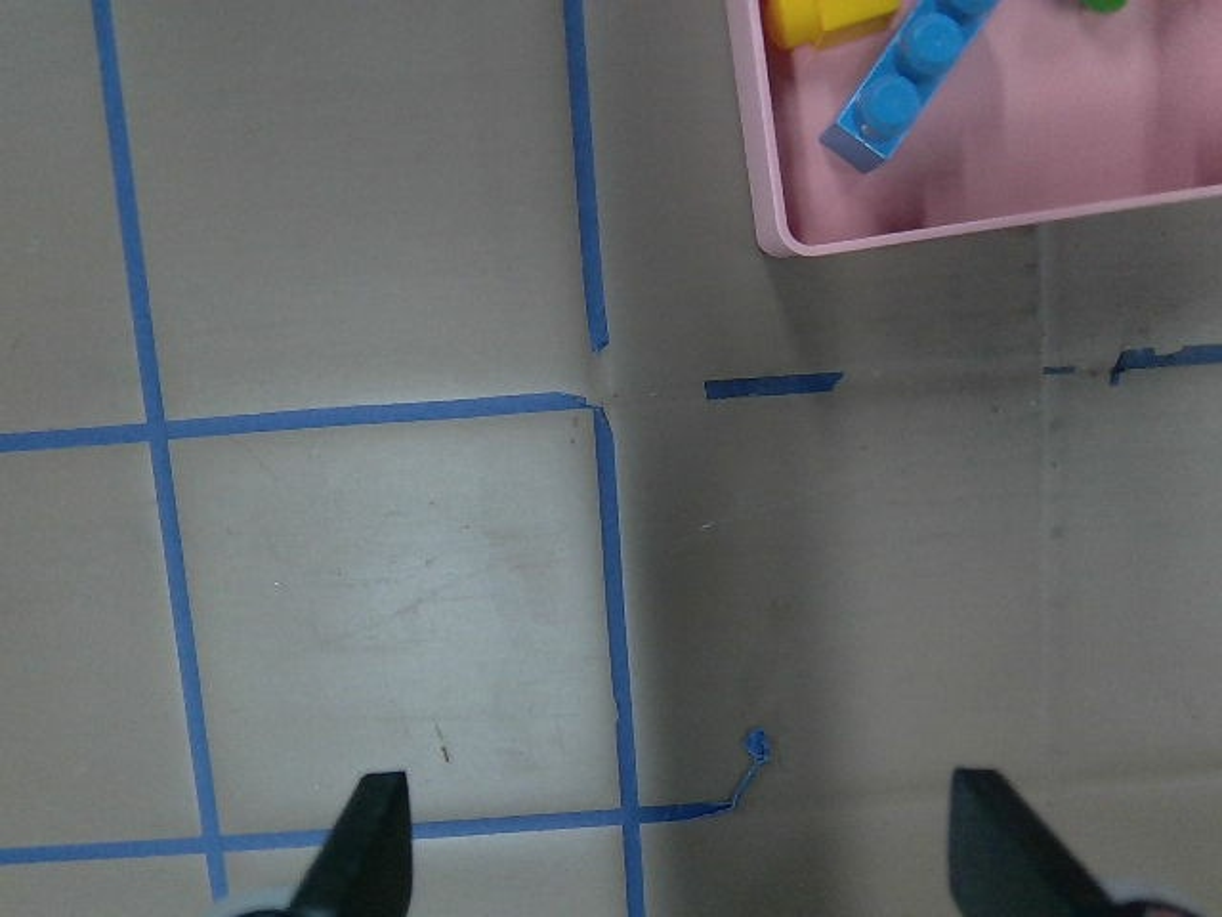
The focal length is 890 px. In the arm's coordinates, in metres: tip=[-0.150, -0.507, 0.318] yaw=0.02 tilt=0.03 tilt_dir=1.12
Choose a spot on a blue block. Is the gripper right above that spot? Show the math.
Blue block: pixel (875, 119)
Where the gripper would land: (635, 516)
Gap right in the image ≈ 0.111 m
Gap up in the image ≈ 0.189 m
Image right, in the arm's axes = (cos(yaw), sin(yaw)) = (cos(0.02), sin(0.02)) = (1.000, 0.020)
Image up, in the arm's axes = (-sin(yaw), cos(yaw)) = (-0.020, 1.000)
Move = gap right × image right + gap up × image up = 0.111 × (1.000, 0.020) + 0.189 × (-0.020, 1.000) = (0.107, 0.191) m
Target = tip + move = (-0.150, -0.507) + (0.107, 0.191) = (-0.043, -0.316) m
Length of the move = √(0.107² + 0.191²) = 0.219 m
Lined up (within 0.02 m)? 0.219 ≥ 0.02, so no
